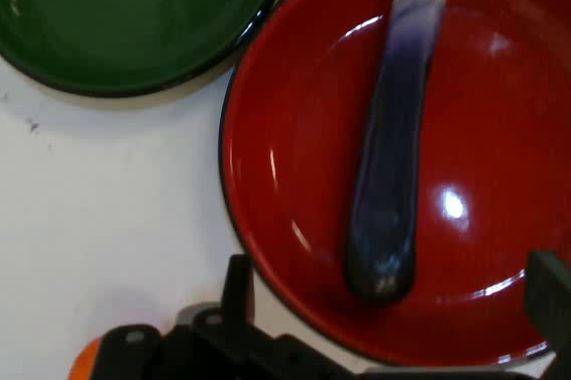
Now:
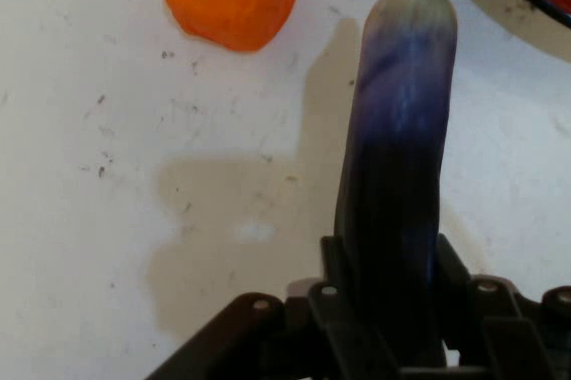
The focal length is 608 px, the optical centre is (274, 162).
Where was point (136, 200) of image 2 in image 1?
out of view
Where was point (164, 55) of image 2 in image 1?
out of view
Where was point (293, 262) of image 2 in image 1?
out of view
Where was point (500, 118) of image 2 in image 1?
out of view
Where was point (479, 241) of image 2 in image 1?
out of view
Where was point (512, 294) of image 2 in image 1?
on the gripper
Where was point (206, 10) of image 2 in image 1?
out of view
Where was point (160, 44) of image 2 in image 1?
out of view
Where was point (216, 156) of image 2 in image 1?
out of view
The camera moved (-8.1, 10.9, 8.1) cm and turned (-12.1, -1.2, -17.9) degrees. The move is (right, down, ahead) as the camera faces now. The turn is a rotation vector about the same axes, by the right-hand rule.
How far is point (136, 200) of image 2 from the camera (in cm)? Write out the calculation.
Same point in image 1: out of view, so can't triangulate
Estimated depth ≈ 31.8 cm
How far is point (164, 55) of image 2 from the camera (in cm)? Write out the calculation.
Same point in image 1: out of view, so can't triangulate
Estimated depth ≈ 31.6 cm
